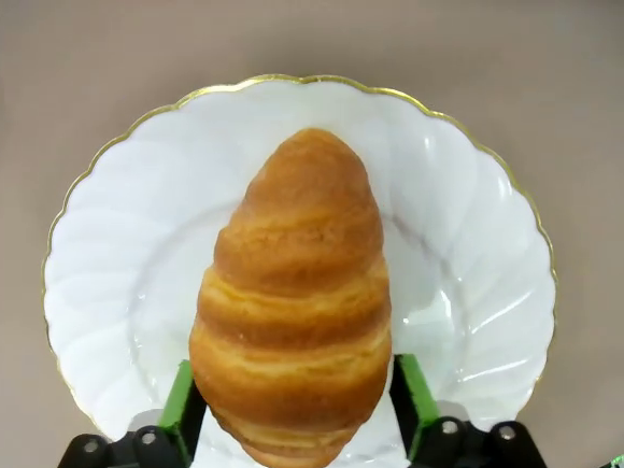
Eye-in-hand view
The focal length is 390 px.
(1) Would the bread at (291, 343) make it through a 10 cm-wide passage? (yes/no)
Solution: yes
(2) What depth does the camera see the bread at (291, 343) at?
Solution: That's 10.3 cm.
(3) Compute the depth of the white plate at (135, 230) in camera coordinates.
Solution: 12.3 cm.
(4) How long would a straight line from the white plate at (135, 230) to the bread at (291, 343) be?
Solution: ~6.4 cm
